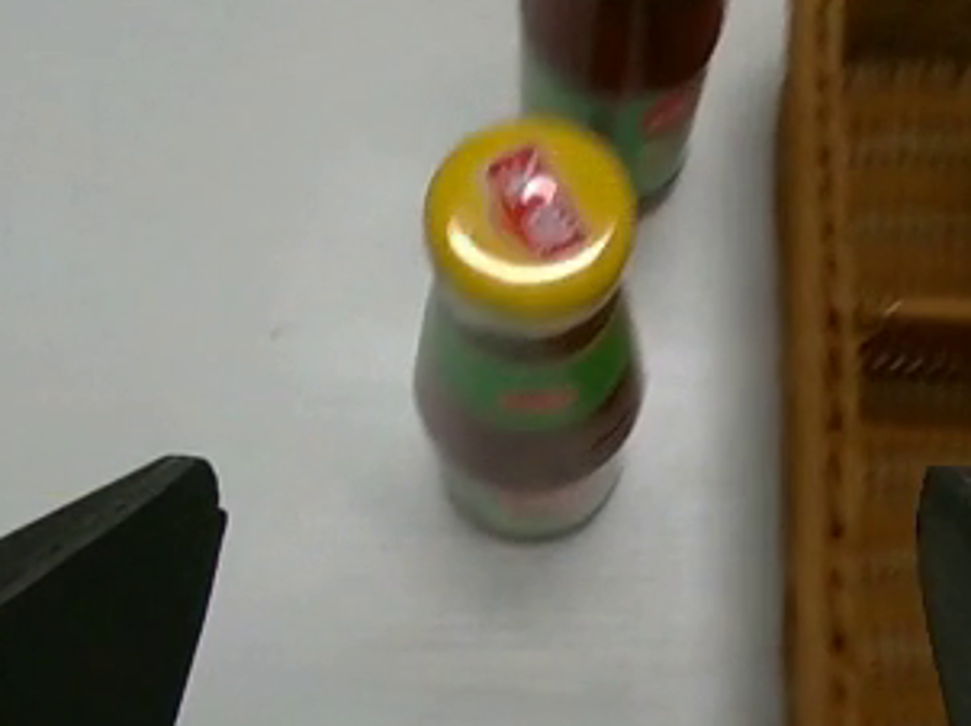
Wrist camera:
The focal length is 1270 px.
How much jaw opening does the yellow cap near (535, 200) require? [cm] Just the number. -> 3.2
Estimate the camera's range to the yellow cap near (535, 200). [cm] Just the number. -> 19.6
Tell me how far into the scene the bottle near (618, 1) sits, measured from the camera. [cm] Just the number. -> 28.5
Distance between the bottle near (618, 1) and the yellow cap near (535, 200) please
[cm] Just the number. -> 10.6
